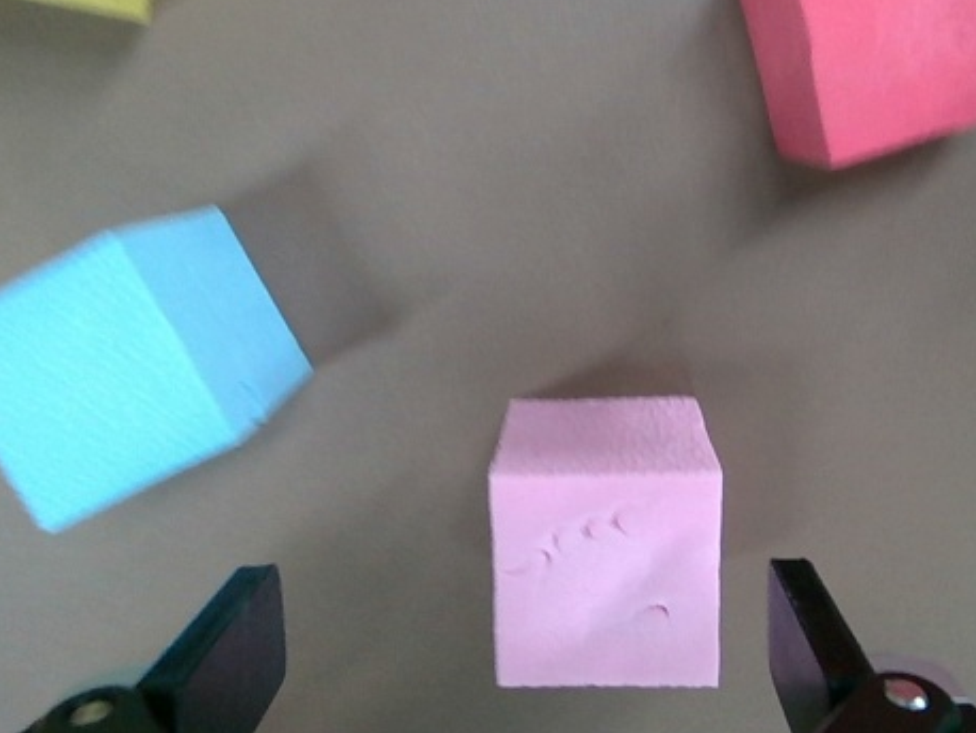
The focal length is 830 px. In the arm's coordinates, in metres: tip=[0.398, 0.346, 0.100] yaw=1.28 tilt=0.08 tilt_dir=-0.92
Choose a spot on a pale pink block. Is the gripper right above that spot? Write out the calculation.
Pale pink block: pixel (608, 544)
Where the gripper would land: (544, 482)
Error right in the picture ≈ 0.016 m
Error up in the picture ≈ -0.016 m
Picture right, in the arm's axes = (cos(yaw), sin(yaw)) = (cos(1.28), sin(1.28)) = (0.287, 0.958)
Picture up, in the arm's axes = (-sin(yaw), cos(yaw)) = (-0.958, 0.287)
Move = error right * picture right + error up * picture up = 0.016 * (0.287, 0.958) + (-0.016) * (-0.958, 0.287) = (0.020, 0.011) m
Goal = tip + move = (0.398, 0.346) + (0.020, 0.011) = (0.418, 0.357) m
Distance to move = sqrt(0.020^2 + 0.011^2) = 0.023 m
Lined up (within 0.02 m)? 0.023 >= 0.02, so no
